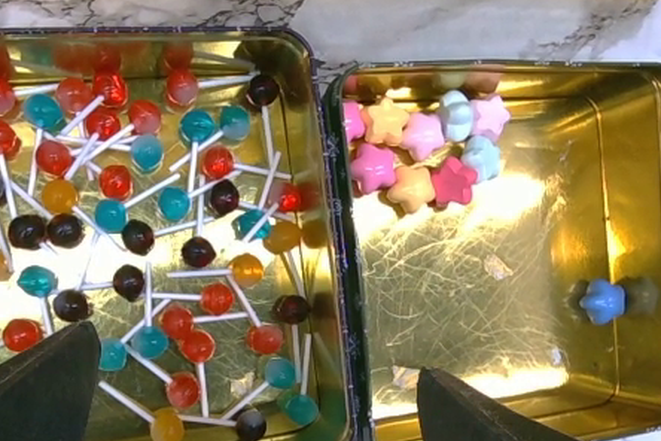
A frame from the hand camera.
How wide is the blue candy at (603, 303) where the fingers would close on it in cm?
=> 2.2 cm
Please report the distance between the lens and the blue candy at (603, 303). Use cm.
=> 30.4 cm
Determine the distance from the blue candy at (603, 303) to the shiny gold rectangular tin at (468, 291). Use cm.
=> 7.4 cm
